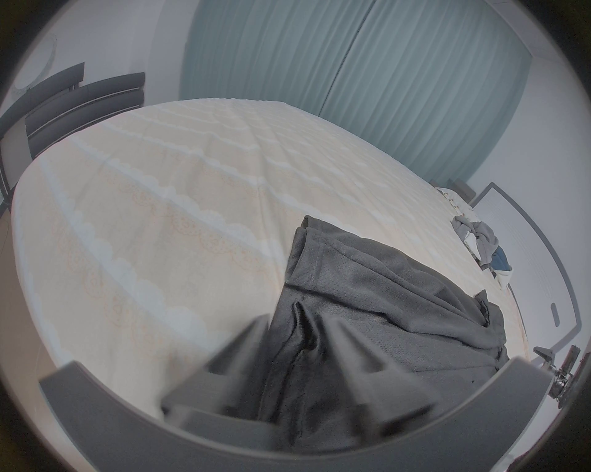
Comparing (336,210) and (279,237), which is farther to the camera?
(336,210)

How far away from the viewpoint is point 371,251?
169 mm

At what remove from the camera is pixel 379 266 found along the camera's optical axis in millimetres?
148

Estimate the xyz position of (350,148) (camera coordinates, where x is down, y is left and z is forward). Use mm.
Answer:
(-329, -208, 528)

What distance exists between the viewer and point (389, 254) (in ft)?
0.567

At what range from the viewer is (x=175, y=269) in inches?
3.51

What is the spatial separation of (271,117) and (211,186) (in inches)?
18.24

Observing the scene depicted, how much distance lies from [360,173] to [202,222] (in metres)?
0.348

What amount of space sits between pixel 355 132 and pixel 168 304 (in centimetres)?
166.4

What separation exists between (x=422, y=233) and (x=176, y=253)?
1.275ft

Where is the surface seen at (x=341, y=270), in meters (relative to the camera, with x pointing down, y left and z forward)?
(0.030, -0.041, 0.135)

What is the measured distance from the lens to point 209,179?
6.11 inches

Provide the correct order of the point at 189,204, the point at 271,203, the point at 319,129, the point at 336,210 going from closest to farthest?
1. the point at 189,204
2. the point at 271,203
3. the point at 336,210
4. the point at 319,129

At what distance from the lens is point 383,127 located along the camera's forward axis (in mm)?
1150

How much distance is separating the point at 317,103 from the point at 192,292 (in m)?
1.644

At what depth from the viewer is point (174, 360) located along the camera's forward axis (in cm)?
5.8

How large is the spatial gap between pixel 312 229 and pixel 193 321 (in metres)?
0.120

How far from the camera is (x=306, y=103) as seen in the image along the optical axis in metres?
1.172

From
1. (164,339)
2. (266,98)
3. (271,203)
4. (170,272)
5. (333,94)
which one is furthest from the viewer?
(266,98)

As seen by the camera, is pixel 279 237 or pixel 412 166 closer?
pixel 279 237

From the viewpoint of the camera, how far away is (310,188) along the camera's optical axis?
0.215 metres

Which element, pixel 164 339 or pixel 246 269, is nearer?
pixel 164 339

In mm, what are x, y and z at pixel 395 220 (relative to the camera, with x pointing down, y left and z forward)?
(-28, -178, 252)
